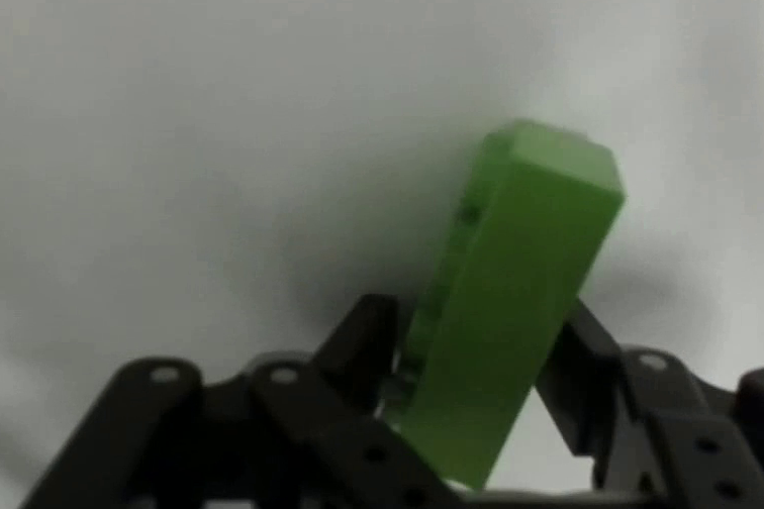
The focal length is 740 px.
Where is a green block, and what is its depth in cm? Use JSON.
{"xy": [512, 296], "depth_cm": 13.5}
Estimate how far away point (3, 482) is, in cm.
14.8
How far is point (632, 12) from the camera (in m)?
0.13
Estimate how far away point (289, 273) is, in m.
0.14
